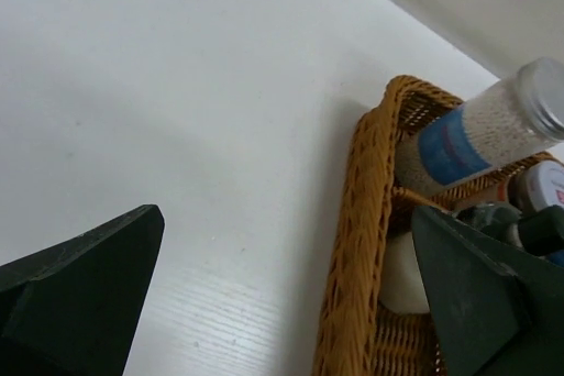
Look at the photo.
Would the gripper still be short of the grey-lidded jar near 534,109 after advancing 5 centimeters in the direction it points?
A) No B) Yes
B)
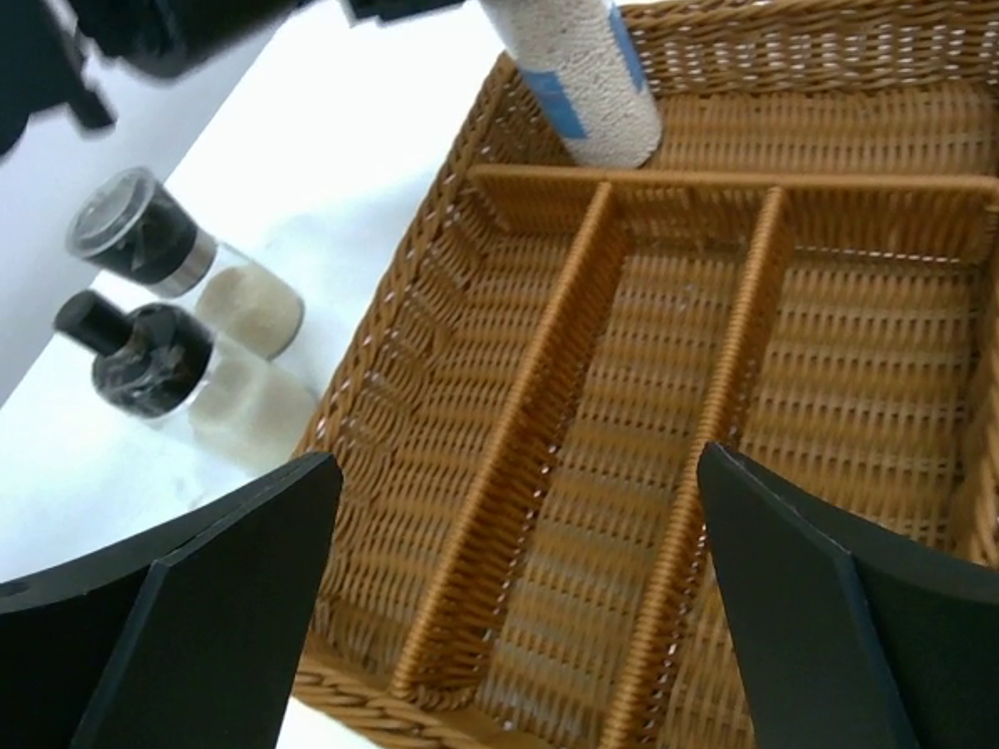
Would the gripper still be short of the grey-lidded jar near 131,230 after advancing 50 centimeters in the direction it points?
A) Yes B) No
B)
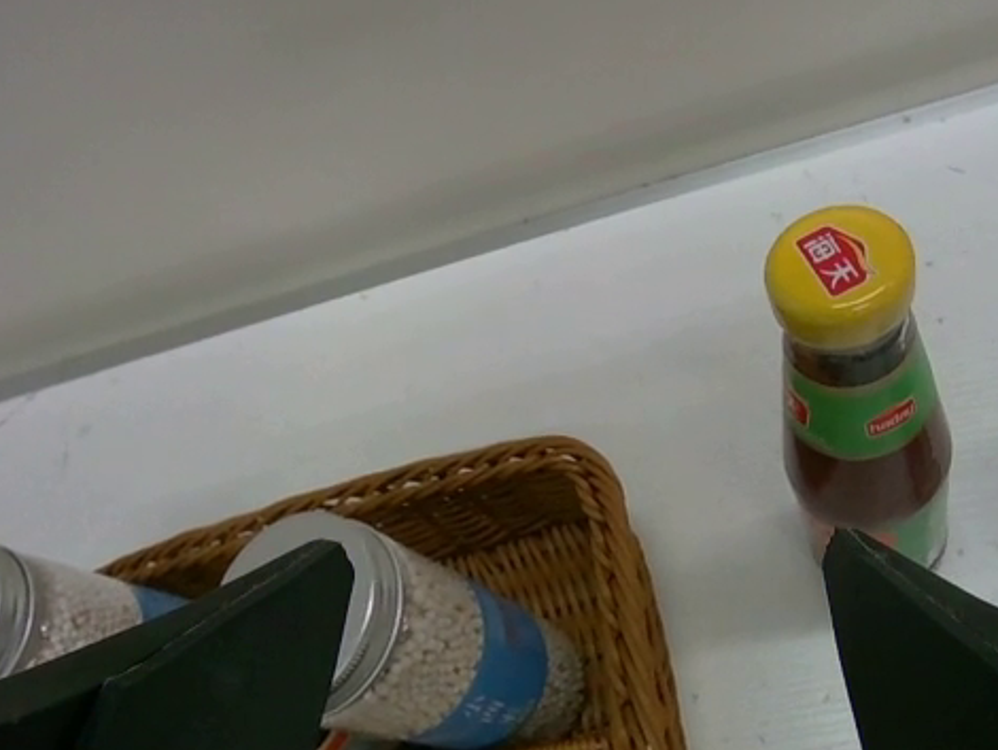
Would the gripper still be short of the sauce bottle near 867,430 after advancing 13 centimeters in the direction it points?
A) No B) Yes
A)
